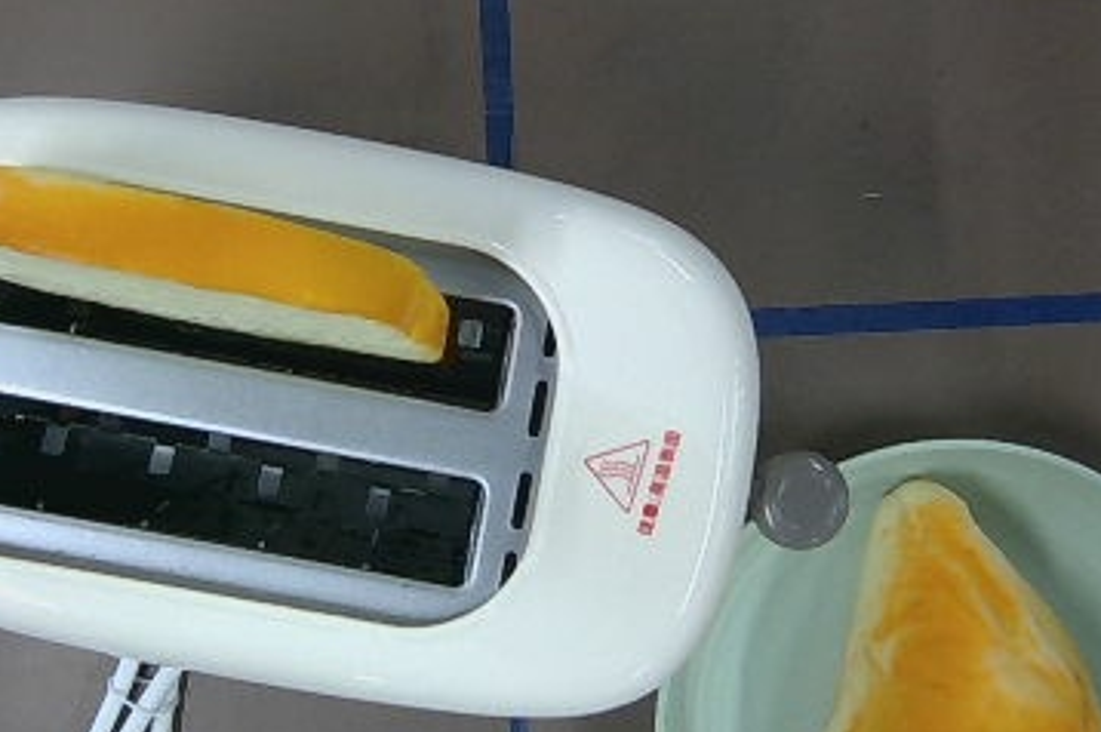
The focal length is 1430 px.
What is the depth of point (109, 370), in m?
0.338
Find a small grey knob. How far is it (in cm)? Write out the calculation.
Position in the image: (798, 496)
Opposite edges: (799, 453), (799, 549)
Size in pixels = 549 - 453 = 96 px
Real size: about 2.3 cm
Distance from the camera = focal length * real size / size in pixels = 1430 * 2.3 / 96 = 34.3 cm
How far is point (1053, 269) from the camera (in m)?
0.493
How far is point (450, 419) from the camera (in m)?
0.335
